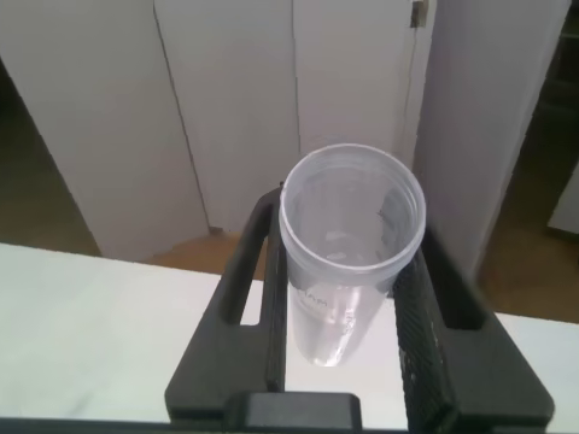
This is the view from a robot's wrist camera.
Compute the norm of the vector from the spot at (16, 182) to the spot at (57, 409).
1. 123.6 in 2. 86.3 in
2.
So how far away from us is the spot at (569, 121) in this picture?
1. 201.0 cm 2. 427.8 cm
1.
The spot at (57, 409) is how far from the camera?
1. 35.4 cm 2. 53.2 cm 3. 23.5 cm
1.
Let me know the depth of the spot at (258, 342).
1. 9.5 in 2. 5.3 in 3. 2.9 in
3.
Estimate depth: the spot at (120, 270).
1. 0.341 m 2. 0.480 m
2.
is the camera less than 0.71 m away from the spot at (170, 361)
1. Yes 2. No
1.
